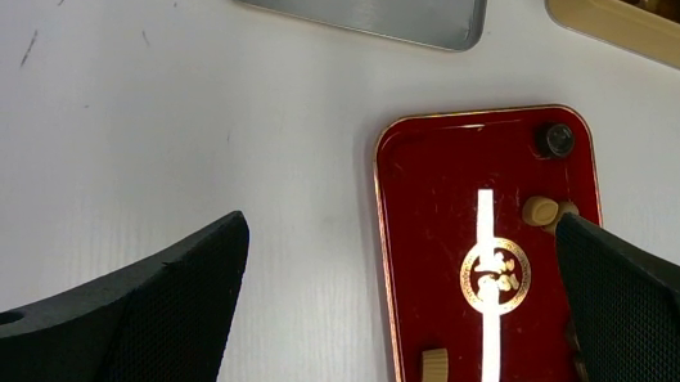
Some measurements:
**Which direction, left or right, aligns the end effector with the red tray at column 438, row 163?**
right

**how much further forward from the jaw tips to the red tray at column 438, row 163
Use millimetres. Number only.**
151

